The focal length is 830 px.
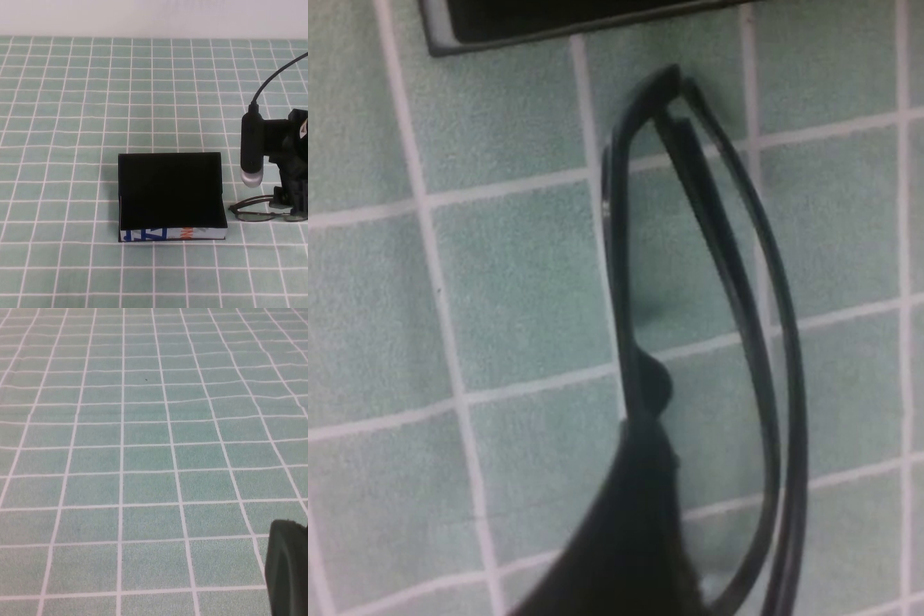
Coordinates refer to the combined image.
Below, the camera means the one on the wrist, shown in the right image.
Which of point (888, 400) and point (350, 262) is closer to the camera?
point (350, 262)

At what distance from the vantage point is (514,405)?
200 millimetres

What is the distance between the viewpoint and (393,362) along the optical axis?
188 millimetres

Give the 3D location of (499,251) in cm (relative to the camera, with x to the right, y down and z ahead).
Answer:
(-2.7, -1.3, 19.0)

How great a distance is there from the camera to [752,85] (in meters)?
0.198

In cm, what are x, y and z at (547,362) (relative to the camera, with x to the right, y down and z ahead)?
(-1.7, 1.3, 20.0)

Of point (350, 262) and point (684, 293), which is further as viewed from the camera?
point (684, 293)

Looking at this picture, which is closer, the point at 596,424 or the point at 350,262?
the point at 350,262

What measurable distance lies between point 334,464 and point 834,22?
0.155 m

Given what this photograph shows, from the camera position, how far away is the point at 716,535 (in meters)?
0.227

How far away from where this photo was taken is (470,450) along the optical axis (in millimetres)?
200

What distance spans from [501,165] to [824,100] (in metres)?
0.080

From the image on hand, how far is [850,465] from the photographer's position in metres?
0.234

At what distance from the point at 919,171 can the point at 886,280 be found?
0.029 metres

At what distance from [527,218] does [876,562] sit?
14.5 cm

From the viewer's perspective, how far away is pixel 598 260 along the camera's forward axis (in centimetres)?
19.7

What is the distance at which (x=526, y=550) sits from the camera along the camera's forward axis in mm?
211

